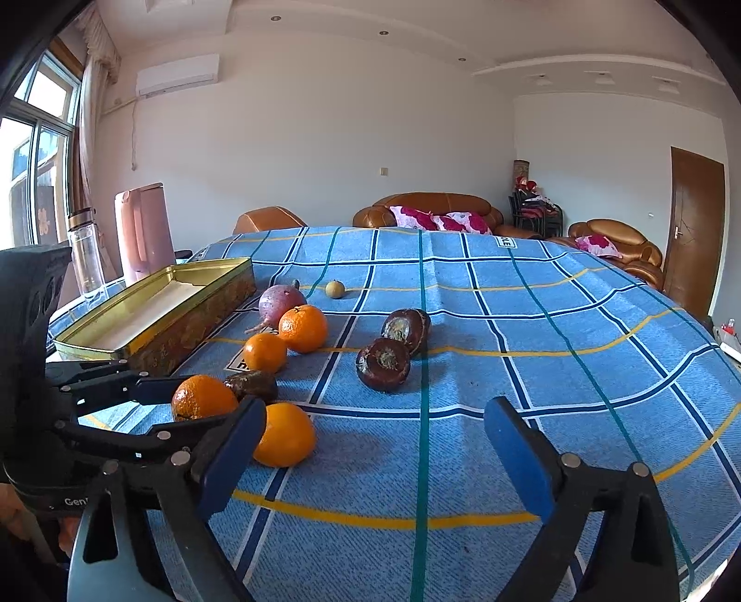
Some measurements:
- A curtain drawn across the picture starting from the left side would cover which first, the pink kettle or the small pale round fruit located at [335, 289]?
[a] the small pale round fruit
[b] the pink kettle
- b
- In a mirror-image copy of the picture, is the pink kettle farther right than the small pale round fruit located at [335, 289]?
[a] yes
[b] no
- a
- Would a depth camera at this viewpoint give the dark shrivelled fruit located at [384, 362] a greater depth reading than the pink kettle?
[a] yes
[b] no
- b
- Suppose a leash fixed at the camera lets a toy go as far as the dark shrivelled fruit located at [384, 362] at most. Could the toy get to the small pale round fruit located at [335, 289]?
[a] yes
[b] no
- b
